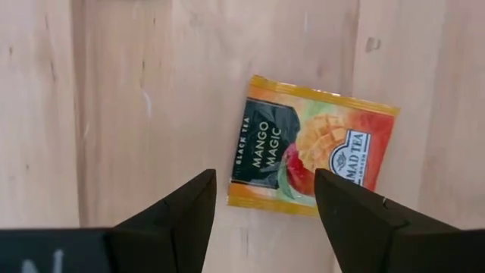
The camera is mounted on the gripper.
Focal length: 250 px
- What's the range from the camera to the packet, in inches? Reply in plain English.
- It's about 4.9 inches away.
- distance left right from fingers to the packet, in inches? Reply in plain English.
- 1.0 inches right, roughly.
- From the hand camera, give the packet's vertical offset from the gripper centerline. Use inches. Reply in plain English.
- 0.7 inches up in the wrist view.
